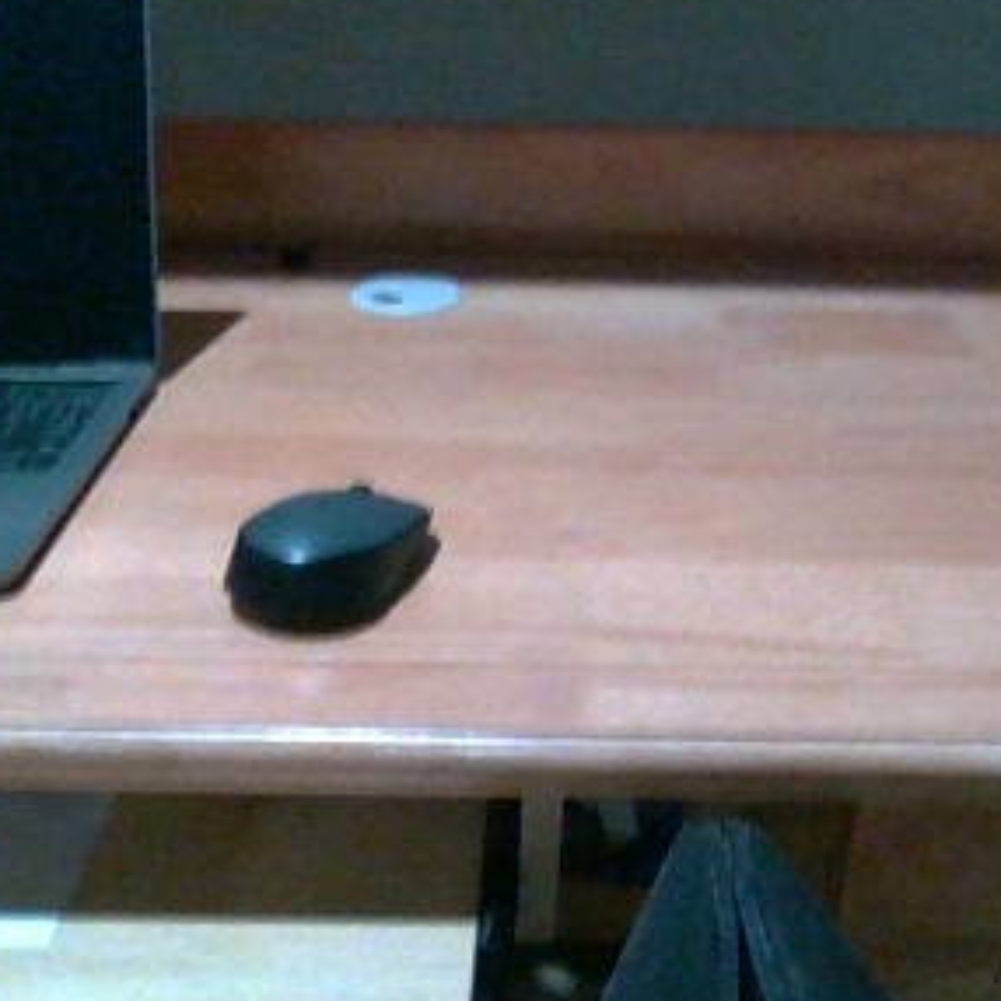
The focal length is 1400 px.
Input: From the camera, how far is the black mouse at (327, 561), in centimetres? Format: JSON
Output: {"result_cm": 47.5}
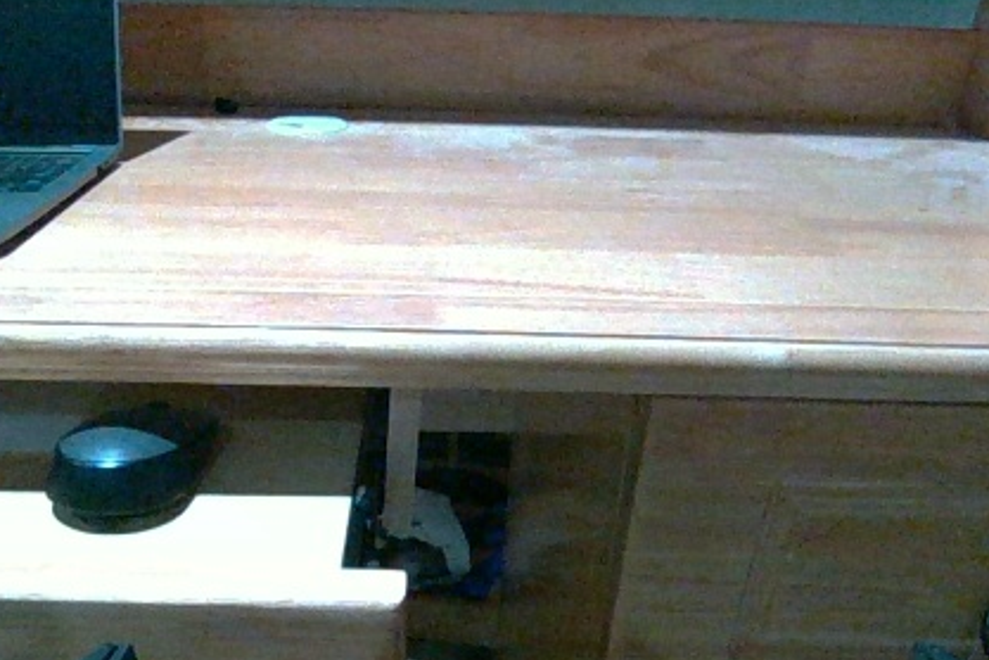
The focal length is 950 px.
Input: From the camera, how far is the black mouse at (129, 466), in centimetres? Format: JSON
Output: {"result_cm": 33.0}
